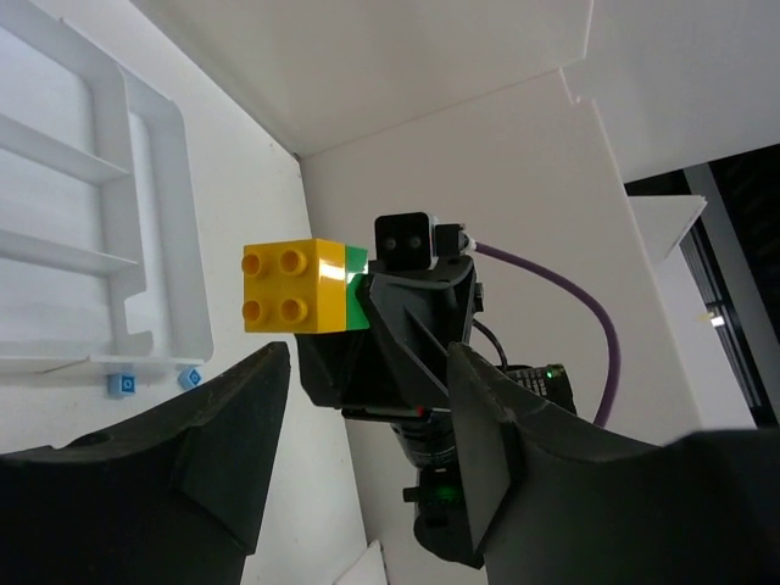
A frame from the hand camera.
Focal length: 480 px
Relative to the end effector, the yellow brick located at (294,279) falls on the left.
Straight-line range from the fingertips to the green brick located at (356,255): 0.050 m.
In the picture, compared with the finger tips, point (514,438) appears lower.
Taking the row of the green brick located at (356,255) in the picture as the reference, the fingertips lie below it.
